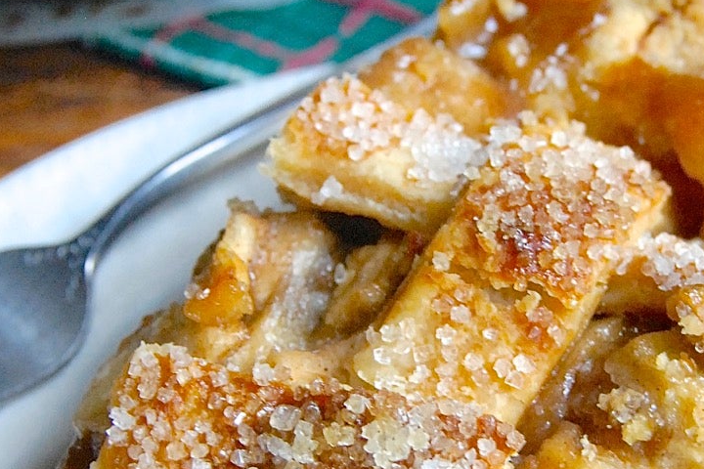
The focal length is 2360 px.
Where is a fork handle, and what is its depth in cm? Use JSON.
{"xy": [217, 150], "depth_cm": 32.6}
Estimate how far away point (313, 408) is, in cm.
26.8
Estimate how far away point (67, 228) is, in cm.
31.9
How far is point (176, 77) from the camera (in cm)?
37.1
